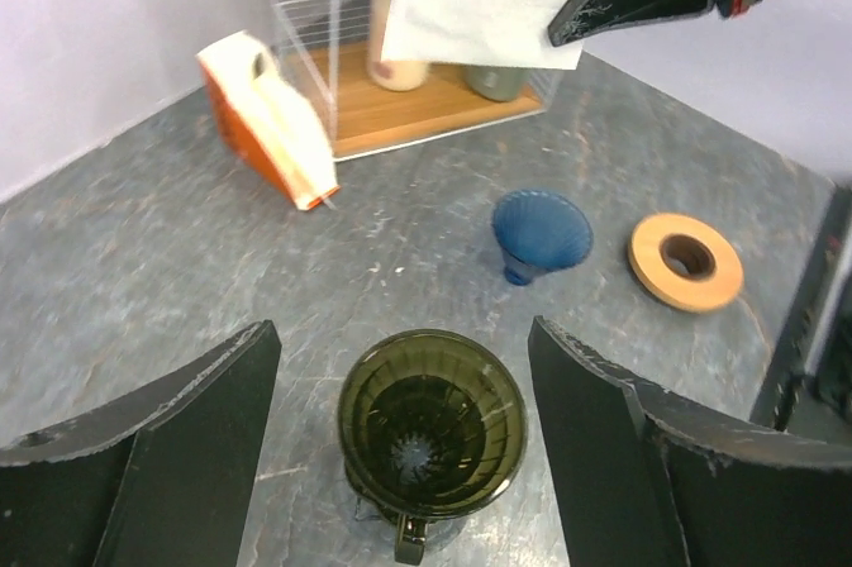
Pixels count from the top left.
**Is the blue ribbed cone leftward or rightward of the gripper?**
Right

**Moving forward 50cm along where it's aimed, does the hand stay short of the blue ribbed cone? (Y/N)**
N

